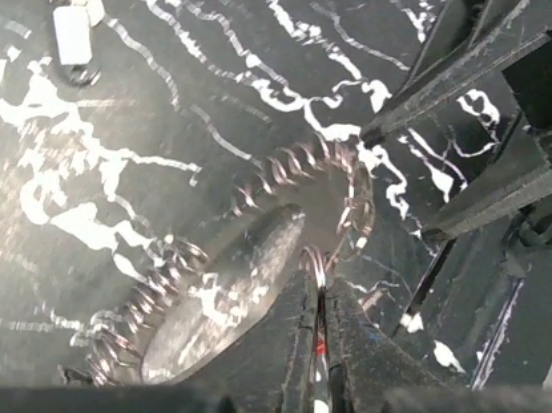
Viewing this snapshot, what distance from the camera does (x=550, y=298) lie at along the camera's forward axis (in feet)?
1.369

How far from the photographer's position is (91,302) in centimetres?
29.4

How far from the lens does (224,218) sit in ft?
1.081

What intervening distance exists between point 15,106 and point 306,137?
0.162 meters

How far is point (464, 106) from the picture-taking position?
42.3 centimetres

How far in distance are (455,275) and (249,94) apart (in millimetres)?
186

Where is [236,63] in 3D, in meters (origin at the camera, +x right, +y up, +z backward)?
(-0.023, 0.087, -0.353)

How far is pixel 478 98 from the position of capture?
430 millimetres

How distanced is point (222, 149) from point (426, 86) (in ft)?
0.643

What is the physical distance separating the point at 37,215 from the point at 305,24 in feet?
0.669

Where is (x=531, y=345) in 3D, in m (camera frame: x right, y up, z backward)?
(0.186, -0.101, -0.400)

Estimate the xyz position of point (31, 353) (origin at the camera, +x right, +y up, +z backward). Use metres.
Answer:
(-0.114, -0.069, -0.278)

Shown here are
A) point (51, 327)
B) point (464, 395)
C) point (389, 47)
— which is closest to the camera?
point (464, 395)

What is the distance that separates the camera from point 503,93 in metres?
0.444

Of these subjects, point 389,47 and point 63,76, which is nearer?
point 63,76

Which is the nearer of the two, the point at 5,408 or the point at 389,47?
the point at 5,408

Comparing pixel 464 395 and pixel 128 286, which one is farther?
pixel 128 286

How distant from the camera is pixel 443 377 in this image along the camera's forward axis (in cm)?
36.9

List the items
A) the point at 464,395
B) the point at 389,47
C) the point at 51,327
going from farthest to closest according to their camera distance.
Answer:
the point at 389,47 → the point at 51,327 → the point at 464,395

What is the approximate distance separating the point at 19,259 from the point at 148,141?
0.089 meters

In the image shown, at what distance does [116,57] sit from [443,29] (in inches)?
7.73

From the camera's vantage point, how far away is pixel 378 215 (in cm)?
37.1

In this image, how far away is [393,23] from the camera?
41.1 centimetres
